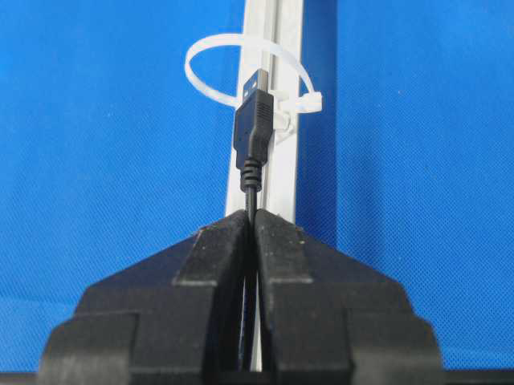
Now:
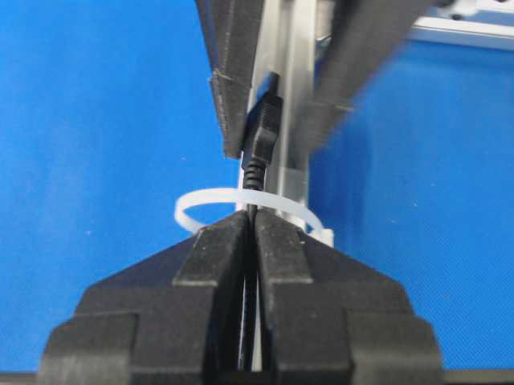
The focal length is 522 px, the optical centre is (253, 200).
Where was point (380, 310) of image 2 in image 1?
on the gripper
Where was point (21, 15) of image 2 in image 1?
out of view
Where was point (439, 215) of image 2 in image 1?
[418, 100]
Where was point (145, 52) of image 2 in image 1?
out of view
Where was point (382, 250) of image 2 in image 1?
[368, 129]
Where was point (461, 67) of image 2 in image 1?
out of view
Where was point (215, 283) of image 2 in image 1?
on the gripper
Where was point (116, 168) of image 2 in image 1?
[133, 66]
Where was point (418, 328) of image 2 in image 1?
on the gripper
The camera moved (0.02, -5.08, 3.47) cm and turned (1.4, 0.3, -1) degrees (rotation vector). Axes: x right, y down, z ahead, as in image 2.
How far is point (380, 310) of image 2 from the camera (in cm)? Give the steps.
Match in image 1: it moves with the camera, so can't triangulate
Depth ~ 8.2 cm
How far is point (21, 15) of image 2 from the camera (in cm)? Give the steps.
Match in image 1: out of view, so can't triangulate
Depth ~ 28.5 cm
